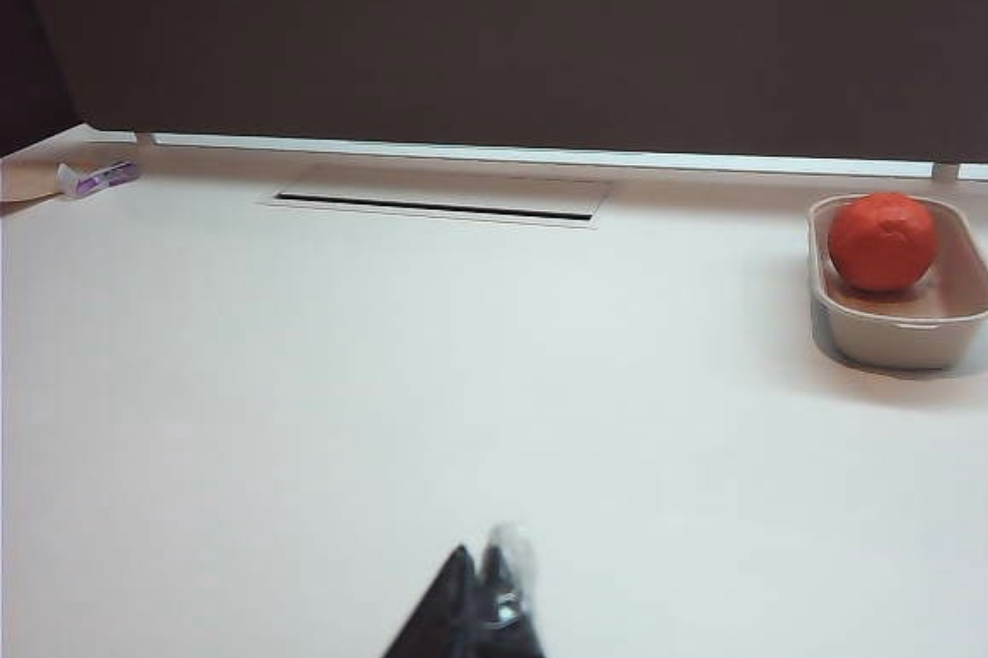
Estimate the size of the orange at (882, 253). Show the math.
Actual size ~ 7.1 cm
Opposite edges: (882, 193), (882, 290)
Size in pixels = 290 - 193 = 97 px
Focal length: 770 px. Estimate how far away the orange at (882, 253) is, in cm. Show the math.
Distance from the camera = focal length * actual size / size in pixels = 770 * 7.1 / 97 = 56.4 cm
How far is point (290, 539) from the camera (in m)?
0.43
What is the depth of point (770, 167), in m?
0.82
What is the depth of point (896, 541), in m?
0.39
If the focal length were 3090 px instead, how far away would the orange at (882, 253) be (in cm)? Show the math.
Distance from the camera = focal length * actual size / size in pixels = 3090 * 7.1 / 97 = 226.2 cm
